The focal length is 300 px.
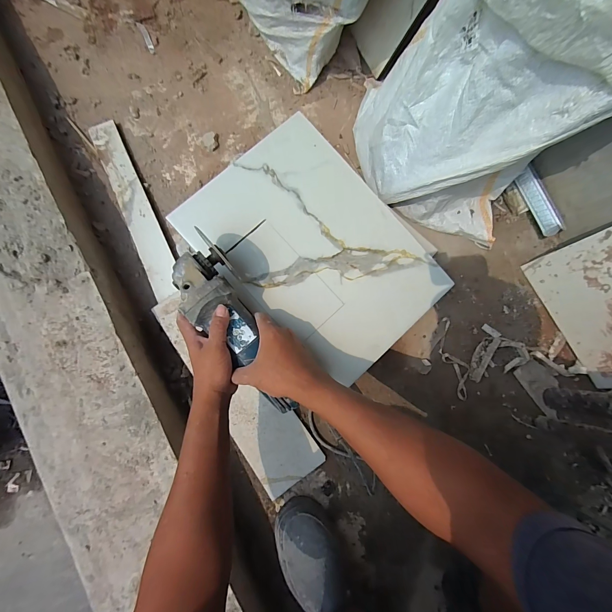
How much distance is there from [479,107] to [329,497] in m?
0.655

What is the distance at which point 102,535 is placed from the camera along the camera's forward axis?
1.402 ft

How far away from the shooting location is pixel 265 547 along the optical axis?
508mm

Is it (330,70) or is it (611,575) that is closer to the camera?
(611,575)

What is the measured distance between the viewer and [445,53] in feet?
1.352

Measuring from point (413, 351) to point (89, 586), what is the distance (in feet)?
2.024

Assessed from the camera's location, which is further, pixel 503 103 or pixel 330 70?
pixel 330 70

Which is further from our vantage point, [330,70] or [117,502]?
[330,70]

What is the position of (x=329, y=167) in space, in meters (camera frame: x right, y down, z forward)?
(0.039, -0.233, 0.503)

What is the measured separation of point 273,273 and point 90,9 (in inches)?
27.75

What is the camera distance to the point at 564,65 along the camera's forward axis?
33.3 cm

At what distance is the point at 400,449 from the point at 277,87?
0.697m

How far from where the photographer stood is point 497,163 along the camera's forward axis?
0.413 m

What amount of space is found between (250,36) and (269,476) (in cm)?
87.1

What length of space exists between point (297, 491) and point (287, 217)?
0.478 m

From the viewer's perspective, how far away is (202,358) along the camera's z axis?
0.381m

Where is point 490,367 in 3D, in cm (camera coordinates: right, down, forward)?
(35.2, 11.7, 57.0)

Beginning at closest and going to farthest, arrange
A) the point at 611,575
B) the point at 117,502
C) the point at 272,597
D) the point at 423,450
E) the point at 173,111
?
the point at 611,575 → the point at 423,450 → the point at 117,502 → the point at 272,597 → the point at 173,111

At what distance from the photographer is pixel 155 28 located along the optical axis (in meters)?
0.623

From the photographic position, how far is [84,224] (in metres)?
0.530

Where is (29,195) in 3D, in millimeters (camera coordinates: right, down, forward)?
(-438, -175, 472)

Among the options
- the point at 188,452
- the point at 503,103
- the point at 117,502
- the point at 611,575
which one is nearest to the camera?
the point at 611,575

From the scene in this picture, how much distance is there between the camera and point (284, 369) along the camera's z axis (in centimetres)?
36.4
